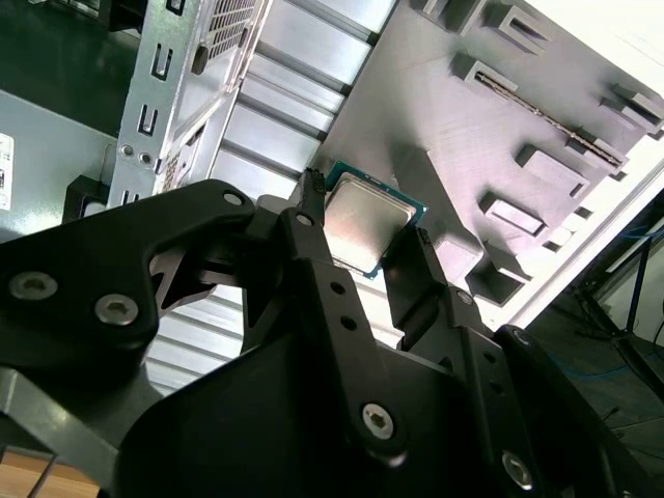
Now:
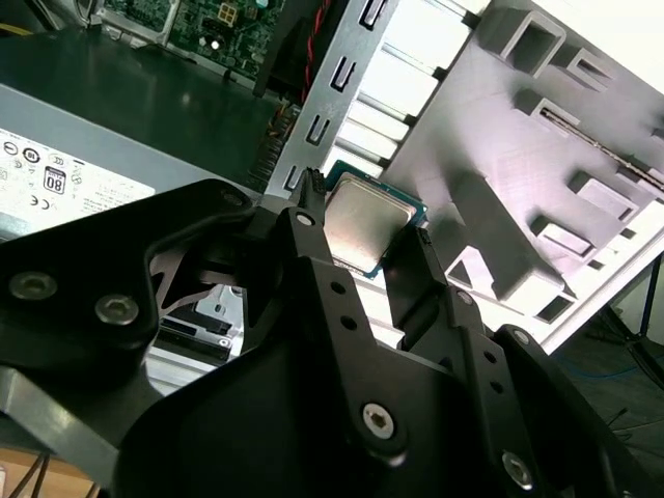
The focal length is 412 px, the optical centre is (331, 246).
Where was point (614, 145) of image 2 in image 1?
[561, 116]
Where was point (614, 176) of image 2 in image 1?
[564, 150]
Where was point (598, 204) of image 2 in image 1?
[547, 180]
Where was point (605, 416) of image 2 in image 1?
[601, 416]
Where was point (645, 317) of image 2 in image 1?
[632, 313]
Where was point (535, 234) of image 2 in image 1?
[483, 212]
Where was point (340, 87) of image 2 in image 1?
[178, 9]
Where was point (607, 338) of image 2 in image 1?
[595, 335]
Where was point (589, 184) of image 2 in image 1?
[536, 157]
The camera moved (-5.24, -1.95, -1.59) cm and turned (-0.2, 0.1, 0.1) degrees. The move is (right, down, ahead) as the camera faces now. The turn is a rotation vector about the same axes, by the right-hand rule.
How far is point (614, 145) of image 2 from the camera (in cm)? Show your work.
Match in image 1: (561, 116)
Lens distortion: small
With the camera's turn undone = (561, 116) rotated by (0.2, -0.1, -0.1) degrees = (560, 114)
Shift in x = 560 - 614 = -54 px
Pixels from centre = 560 - 331 = 229 px
Depth = (focal length × move right - pixels from centre × move ahead) / shift = (412 × (-5.24) - 229 × (-1.59)) / (-54) = (-2158.88 - (-364.11)) / (-54) = -1794.77 / (-54) = 33.2 cm
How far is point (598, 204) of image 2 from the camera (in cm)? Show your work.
Match in image 1: (547, 180)
Lens distortion: small
With the camera's turn undone = (547, 180) rotated by (0.2, -0.1, -0.1) degrees = (546, 178)
Shift in x = 546 - 598 = -52 px
Pixels from centre = 546 - 331 = 215 px
Depth = (focal length × move right - pixels from centre × move ahead) / shift = (412 × (-5.24) - 215 × (-1.59)) / (-52) = (-2158.88 - (-341.85)) / (-52) = -1817.03 / (-52) = 34.9 cm
